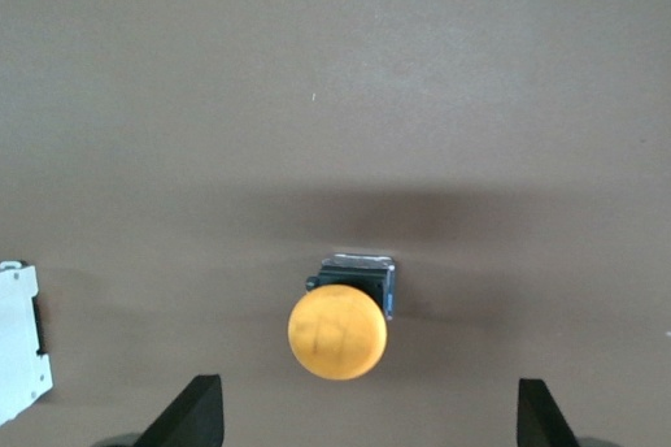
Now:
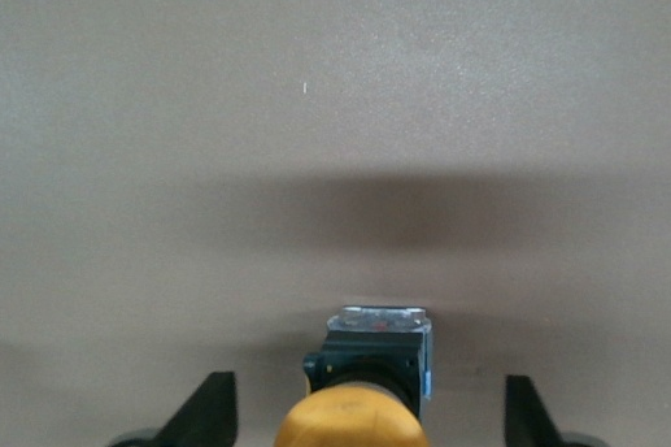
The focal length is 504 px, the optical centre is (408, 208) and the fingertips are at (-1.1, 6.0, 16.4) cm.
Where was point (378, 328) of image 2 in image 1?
[357, 265]
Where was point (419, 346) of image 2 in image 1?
[385, 276]
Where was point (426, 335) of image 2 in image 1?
[390, 272]
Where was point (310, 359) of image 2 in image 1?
[310, 280]
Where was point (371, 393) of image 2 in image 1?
[351, 289]
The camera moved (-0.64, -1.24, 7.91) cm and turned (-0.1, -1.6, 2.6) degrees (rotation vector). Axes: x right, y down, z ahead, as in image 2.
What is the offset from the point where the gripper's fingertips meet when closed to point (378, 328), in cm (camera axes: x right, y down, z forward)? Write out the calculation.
Match in image 1: (357, 265)
Lens distortion: small
With the camera's turn undone = (357, 265) rotated by (0.1, 1.6, -2.6) degrees = (374, 266)
Parallax in y = 266 − 328 = -62 px
Pixels from centre = 266 − 208 = 58 px
Depth = (focal length × move down − pixels from centre × move ahead) ÷ parallax = (504 × (-1.24) − 58 × 7.91) ÷ (-62) = (-624.96 − 458.78) ÷ (-62) = -1083.74 ÷ (-62) = 17.5 cm
Right of the camera = (x − centre x) × depth ÷ focal length = (378 − 408) × 17.5 ÷ 504 = -1.0 cm
Down from the camera = (y − centre y) × depth ÷ focal length = (328 − 208) × 17.5 ÷ 504 = 4.2 cm
From the fingertips = (right, down, depth) − fingertips = (-1.0, 4.2, 17.5) − (-1.1, 6.0, 16.4) = (0.1, -1.8, 1.1) cm
Would the fingertips close on that exact spot? maybe
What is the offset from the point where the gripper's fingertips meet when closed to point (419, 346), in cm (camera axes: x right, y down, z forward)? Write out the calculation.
Match in image 1: (385, 276)
Lens distortion: small
With the camera's turn undone = (385, 276) rotated by (0.1, 1.6, -2.6) degrees = (402, 276)
Parallax in y = 276 − 346 = -70 px
Pixels from centre = 276 − 208 = 68 px
Depth = (focal length × move down − pixels from centre × move ahead) ÷ parallax = (504 × (-1.24) − 68 × 7.91) ÷ (-70) = (-624.96 − 537.88) ÷ (-70) = -1162.84 ÷ (-70) = 16.6 cm
Right of the camera = (x − centre x) × depth ÷ focal length = (419 − 408) × 16.6 ÷ 504 = 0.4 cm
Down from the camera = (y − centre y) × depth ÷ focal length = (346 − 208) × 16.6 ÷ 504 = 4.5 cm
From the fingertips = (right, down, depth) − fingertips = (0.4, 4.5, 16.6) − (-1.1, 6.0, 16.4) = (1.5, -1.5, 0.2) cm
Would the fingertips close on that exact spot? maybe
